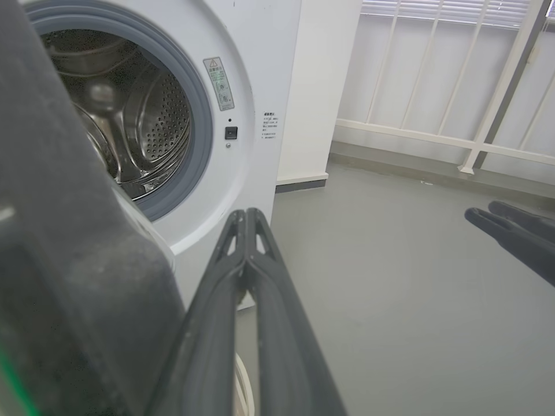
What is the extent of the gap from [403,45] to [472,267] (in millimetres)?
1071

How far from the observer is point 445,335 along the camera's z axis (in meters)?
0.770

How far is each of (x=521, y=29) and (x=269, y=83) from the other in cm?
138.1

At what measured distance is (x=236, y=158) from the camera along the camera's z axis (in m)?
0.514

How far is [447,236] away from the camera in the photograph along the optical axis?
3.865 ft

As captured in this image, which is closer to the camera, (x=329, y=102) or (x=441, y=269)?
(x=441, y=269)

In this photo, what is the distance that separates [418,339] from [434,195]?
94.9cm

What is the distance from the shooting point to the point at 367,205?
132.2cm

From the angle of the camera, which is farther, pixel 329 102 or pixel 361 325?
pixel 329 102

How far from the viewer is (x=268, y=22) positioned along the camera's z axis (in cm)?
40.7

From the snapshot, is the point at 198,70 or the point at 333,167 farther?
the point at 333,167

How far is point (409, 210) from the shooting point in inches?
52.26

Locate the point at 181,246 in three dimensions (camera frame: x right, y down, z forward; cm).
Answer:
(-18.7, 7.5, 54.0)

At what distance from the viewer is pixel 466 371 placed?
2.267 ft

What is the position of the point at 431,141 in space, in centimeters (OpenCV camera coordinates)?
(81.6, -35.6, 156.1)

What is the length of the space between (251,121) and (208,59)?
0.121 m

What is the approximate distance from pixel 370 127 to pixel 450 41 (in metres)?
0.531

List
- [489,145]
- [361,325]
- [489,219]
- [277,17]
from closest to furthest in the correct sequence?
1. [489,219]
2. [277,17]
3. [361,325]
4. [489,145]

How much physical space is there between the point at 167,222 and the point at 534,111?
166.9 centimetres

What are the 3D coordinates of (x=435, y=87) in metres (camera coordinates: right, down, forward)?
(0.778, -0.598, 1.438)

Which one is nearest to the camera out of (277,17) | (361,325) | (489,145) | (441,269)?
(277,17)

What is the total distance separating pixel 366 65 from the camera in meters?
1.524

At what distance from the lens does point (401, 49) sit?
1412 mm
